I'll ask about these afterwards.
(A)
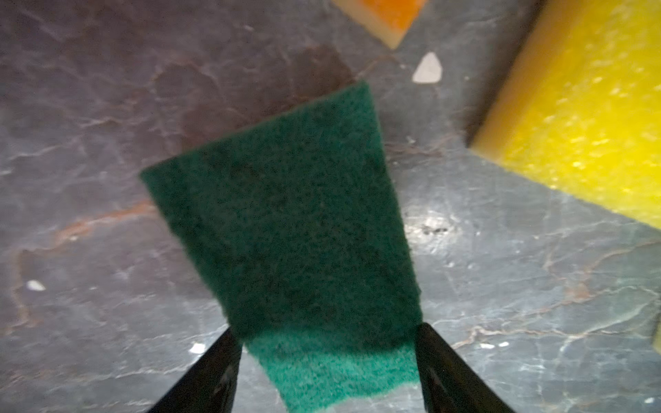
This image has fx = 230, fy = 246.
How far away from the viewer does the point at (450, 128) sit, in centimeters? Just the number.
8.1
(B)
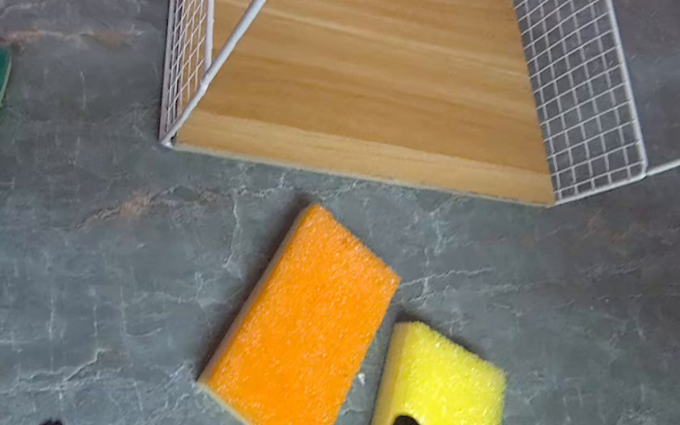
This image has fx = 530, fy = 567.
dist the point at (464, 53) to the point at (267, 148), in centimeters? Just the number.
19.6
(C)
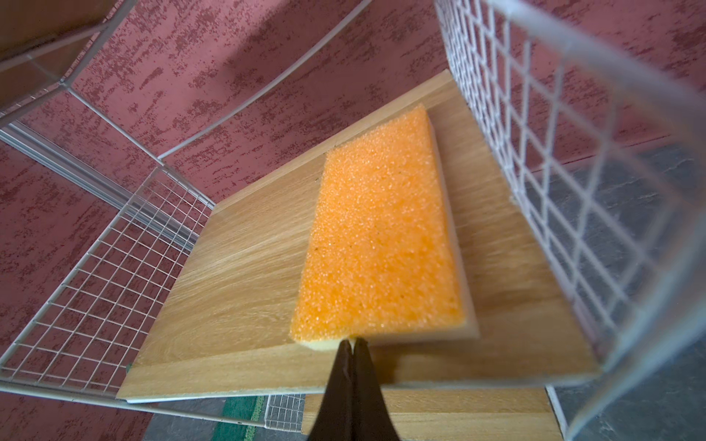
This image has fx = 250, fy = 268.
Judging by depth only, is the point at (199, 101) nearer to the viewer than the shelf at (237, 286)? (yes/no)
no
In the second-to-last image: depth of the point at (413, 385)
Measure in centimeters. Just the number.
32.7
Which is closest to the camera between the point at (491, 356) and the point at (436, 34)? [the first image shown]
point at (436, 34)
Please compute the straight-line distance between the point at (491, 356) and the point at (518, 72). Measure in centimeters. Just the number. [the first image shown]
12.5
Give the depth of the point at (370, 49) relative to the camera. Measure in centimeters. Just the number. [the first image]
7.3
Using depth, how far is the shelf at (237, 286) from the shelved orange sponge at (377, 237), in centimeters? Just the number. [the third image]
12.9
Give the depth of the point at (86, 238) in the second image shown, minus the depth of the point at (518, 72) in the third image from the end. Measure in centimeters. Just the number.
19.4
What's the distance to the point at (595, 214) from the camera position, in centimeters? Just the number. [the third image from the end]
9.2
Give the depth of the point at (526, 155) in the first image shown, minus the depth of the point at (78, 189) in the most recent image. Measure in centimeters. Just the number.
-49.5
